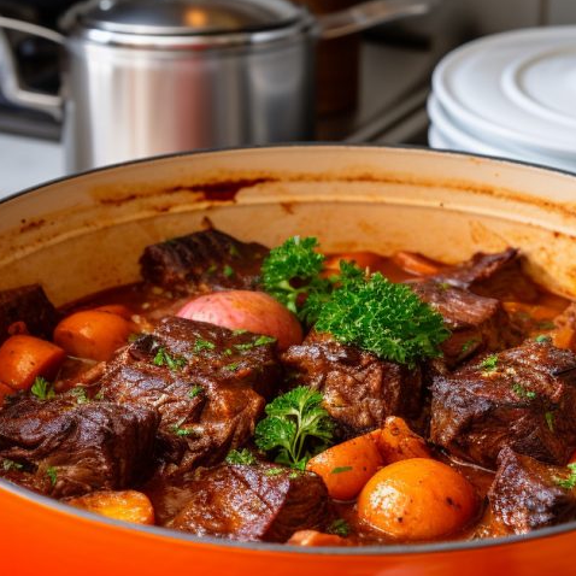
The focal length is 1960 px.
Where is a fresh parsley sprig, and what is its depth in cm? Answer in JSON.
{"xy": [383, 319], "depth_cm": 66.3}
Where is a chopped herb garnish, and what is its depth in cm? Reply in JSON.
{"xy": [295, 427], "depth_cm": 64.8}
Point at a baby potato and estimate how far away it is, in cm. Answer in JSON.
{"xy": [246, 315], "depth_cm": 70.1}
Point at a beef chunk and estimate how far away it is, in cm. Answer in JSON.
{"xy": [65, 444], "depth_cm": 62.4}
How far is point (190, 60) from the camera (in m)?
0.824
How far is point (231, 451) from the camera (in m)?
0.642
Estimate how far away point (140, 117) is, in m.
0.840
